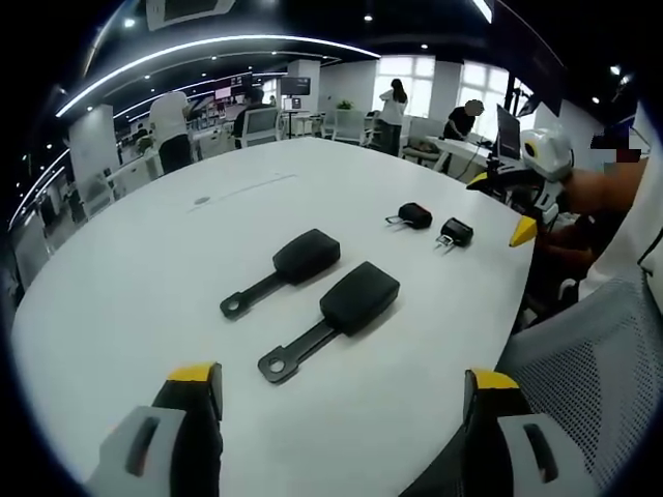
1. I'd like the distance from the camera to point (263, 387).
Roughly 15.2 centimeters from the viewpoint.
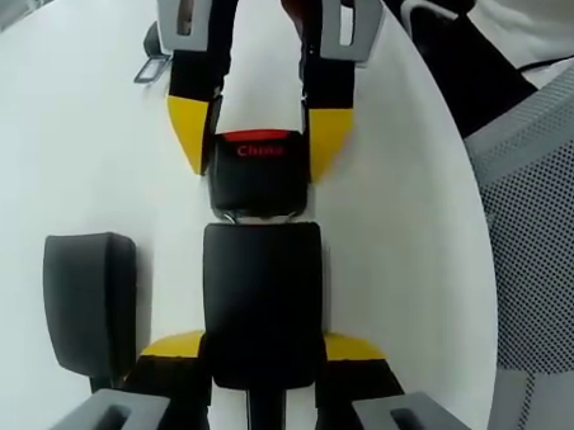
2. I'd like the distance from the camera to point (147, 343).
Roughly 11.2 centimeters from the viewpoint.
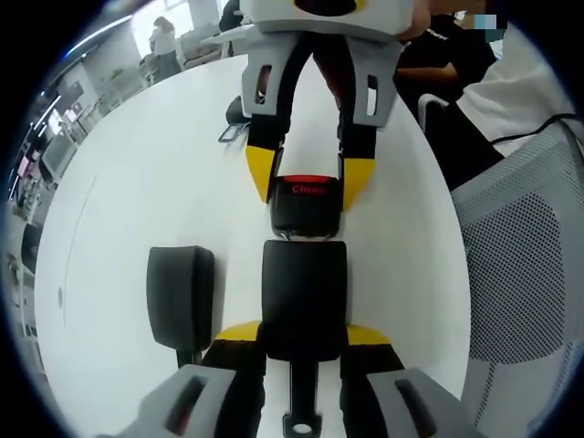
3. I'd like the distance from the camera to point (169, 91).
Roughly 26.5 centimeters from the viewpoint.
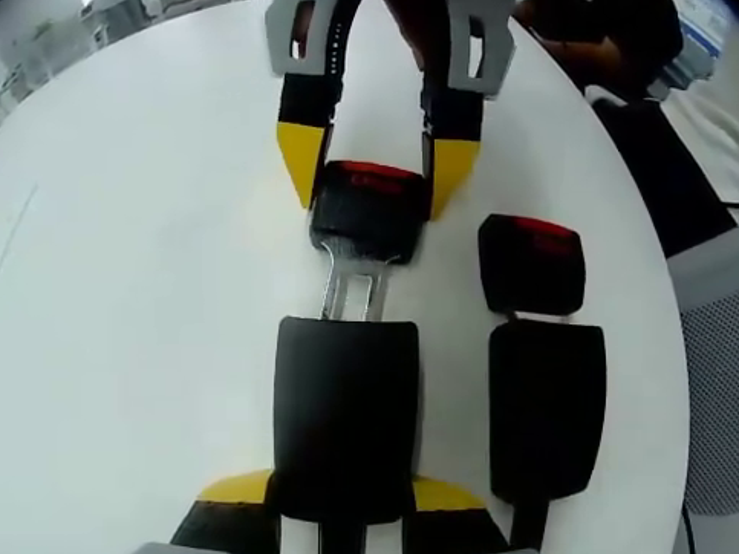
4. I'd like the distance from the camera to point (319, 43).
Roughly 10.4 centimeters from the viewpoint.
